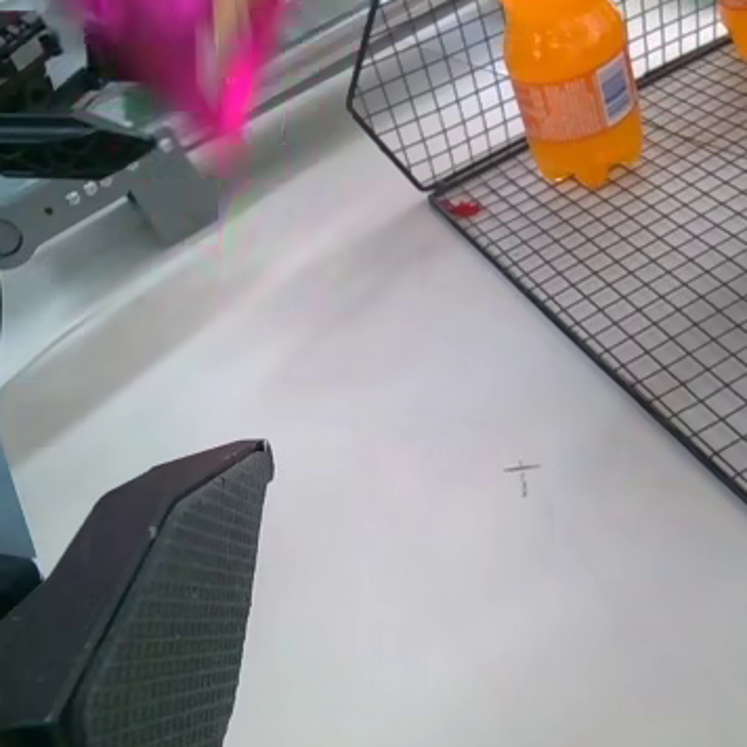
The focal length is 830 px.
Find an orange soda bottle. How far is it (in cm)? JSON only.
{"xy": [567, 61], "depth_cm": 39.0}
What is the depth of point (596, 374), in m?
0.350
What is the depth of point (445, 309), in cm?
41.1
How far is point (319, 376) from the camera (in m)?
0.401
